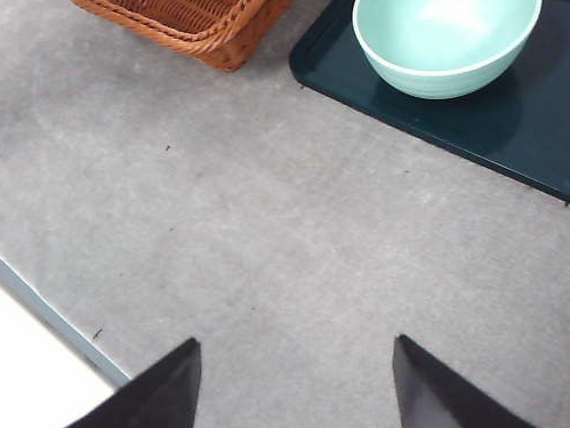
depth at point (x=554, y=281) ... 30.5 cm
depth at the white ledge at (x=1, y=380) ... 37.8 cm
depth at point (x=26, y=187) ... 45.8 cm
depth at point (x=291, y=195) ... 38.1 cm
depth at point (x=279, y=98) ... 42.6 cm
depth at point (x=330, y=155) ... 38.8 cm
